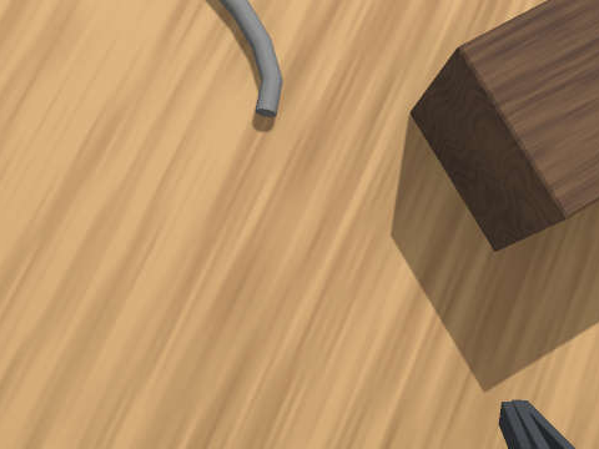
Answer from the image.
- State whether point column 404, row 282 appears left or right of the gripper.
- Right.
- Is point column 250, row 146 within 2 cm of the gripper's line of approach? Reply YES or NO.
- YES.
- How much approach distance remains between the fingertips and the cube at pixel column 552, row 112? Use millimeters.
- 85 mm.
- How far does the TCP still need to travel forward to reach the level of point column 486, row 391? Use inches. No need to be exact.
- 3 in.
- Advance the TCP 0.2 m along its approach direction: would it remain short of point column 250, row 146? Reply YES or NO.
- NO.
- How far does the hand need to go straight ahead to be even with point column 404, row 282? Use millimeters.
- 104 mm.
